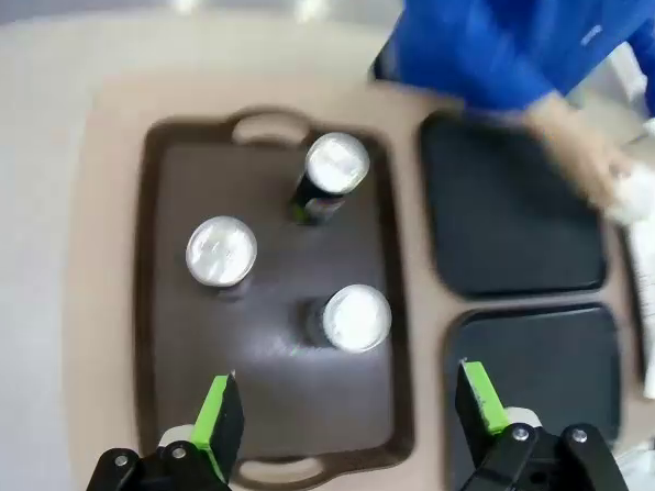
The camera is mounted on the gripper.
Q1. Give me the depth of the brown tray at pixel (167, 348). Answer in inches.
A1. 14.9 inches

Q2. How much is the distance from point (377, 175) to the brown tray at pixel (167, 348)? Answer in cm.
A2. 31.0 centimeters

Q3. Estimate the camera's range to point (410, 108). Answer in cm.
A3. 52.1 centimeters

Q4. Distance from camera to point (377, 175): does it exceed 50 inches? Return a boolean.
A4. false

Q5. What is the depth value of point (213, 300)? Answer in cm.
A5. 39.9 centimeters

